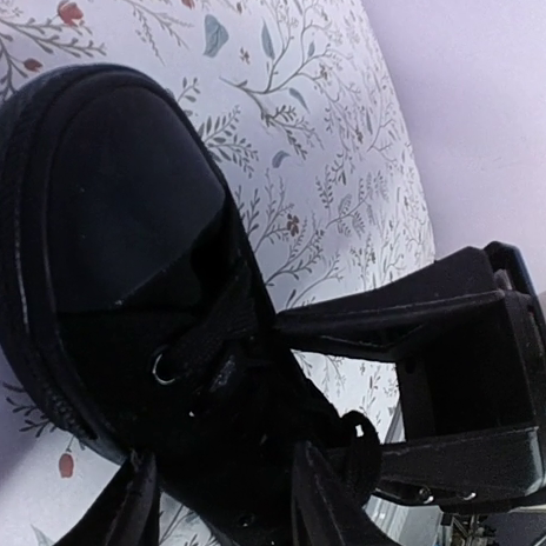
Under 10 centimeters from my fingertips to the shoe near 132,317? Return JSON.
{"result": true}
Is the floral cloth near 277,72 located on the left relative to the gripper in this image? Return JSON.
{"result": false}
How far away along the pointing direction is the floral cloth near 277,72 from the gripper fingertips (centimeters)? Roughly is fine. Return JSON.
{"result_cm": 21}
